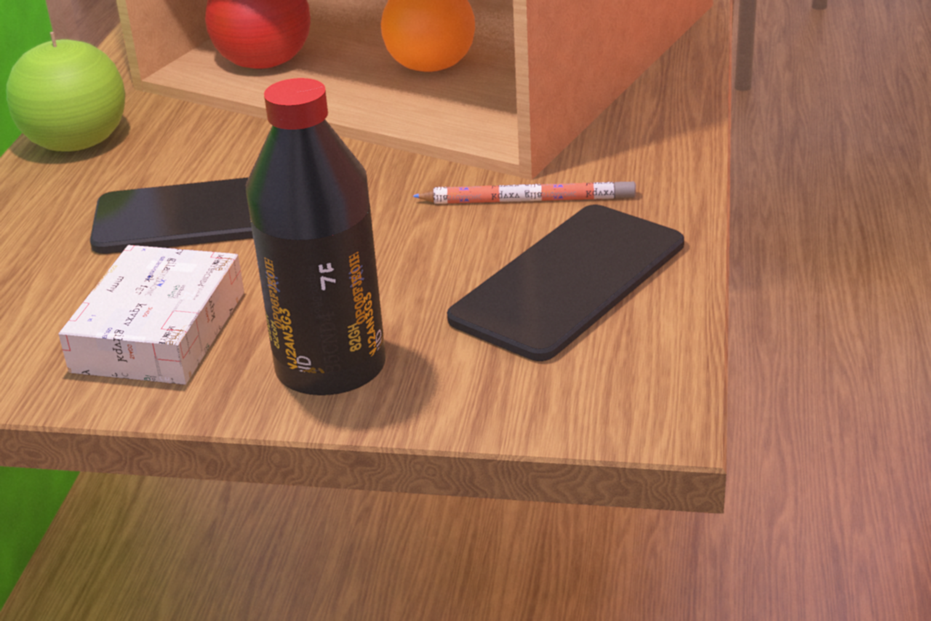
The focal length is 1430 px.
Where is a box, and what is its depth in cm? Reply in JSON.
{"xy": [153, 315], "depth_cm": 78.4}
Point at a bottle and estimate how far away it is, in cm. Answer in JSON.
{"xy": [314, 247], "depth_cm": 71.0}
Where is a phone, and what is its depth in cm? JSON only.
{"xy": [172, 216], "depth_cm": 91.2}
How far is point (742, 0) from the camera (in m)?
2.33
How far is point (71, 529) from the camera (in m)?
1.60
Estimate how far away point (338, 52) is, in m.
1.11
